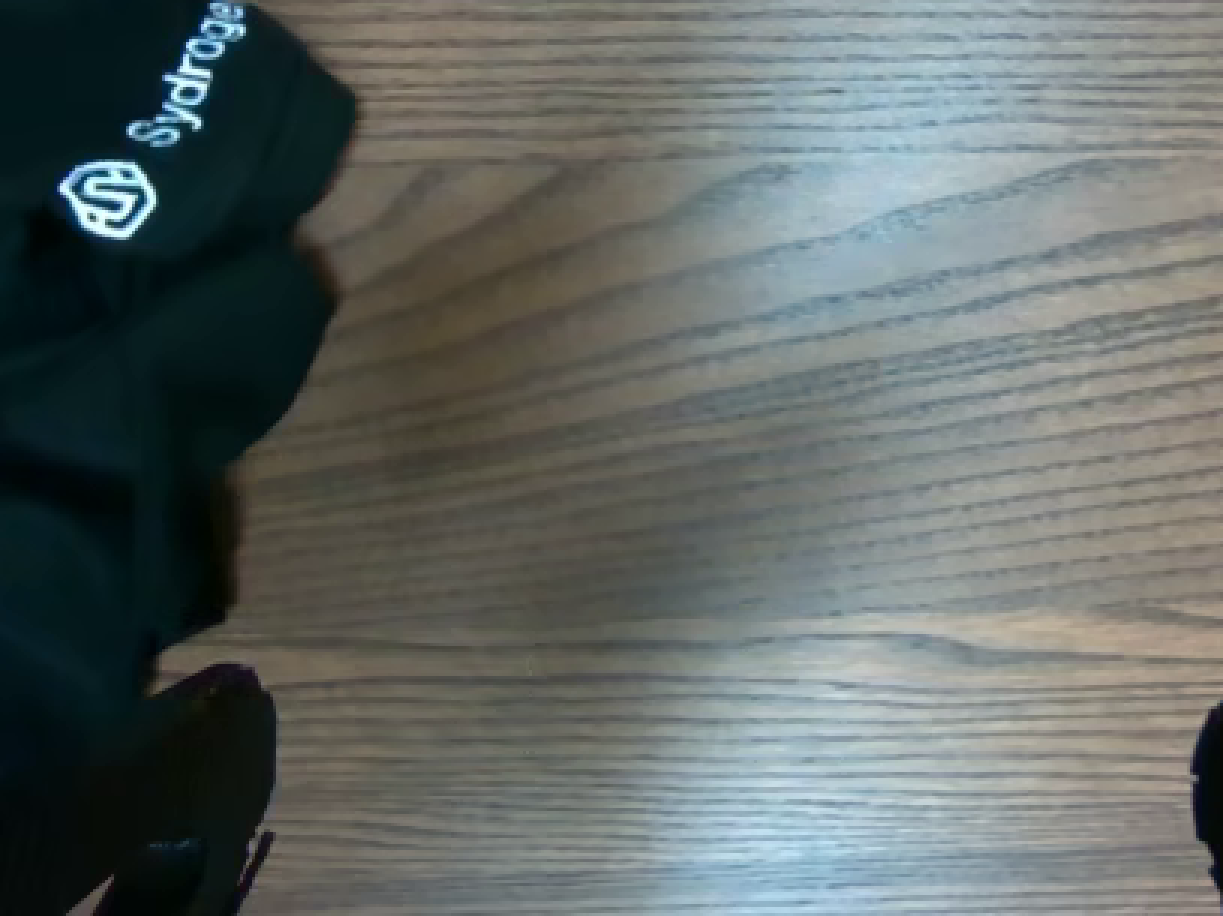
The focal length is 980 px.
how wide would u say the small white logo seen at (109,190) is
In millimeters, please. 16mm
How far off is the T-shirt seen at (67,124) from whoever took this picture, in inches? 7.7in
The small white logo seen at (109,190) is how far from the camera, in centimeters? 19.7cm
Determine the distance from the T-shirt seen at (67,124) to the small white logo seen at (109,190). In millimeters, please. 15mm
